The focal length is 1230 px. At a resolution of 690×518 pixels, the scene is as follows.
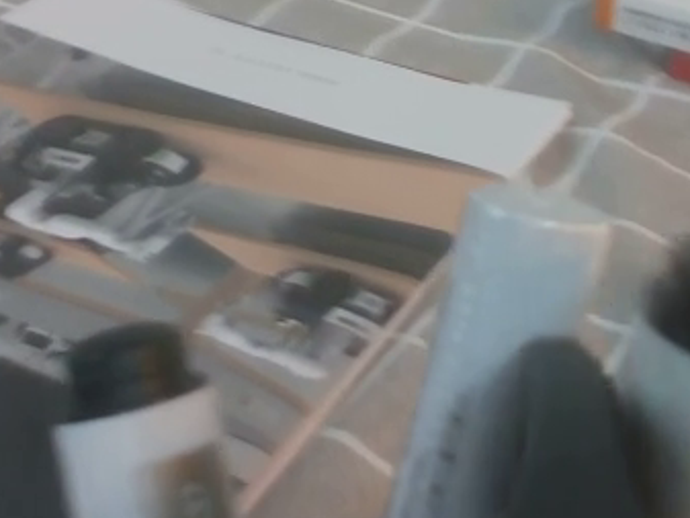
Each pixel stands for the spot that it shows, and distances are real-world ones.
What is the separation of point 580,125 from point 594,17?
0.255ft

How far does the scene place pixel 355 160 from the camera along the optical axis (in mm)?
385

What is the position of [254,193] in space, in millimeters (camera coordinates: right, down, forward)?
(-27, -20, 371)

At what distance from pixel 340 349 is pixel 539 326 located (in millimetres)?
196

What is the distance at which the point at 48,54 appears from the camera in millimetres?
442

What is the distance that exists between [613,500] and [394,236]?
10.63 inches

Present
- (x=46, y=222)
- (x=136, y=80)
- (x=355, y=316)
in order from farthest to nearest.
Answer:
(x=136, y=80), (x=46, y=222), (x=355, y=316)

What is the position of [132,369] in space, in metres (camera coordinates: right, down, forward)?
(-0.022, 0.012, 0.130)

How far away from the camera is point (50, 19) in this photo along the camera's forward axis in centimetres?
46.2

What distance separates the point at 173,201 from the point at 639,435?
286 millimetres

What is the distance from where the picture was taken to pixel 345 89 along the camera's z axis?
42.1 cm

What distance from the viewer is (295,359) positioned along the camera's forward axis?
31.2 centimetres

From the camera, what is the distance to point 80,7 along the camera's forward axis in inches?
18.58

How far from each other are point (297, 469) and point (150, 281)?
0.079 m

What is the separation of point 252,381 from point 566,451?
21.7 cm

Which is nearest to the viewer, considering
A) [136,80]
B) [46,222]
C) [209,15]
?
[46,222]

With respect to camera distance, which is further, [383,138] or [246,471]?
[383,138]

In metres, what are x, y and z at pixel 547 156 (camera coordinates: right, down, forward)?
(0.064, -0.032, 0.390)

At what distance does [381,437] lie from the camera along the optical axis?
0.295 metres

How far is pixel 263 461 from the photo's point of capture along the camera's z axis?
0.938 ft

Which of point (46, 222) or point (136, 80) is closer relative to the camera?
point (46, 222)

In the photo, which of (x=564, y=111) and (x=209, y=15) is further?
(x=209, y=15)

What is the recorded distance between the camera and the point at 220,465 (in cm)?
13.5
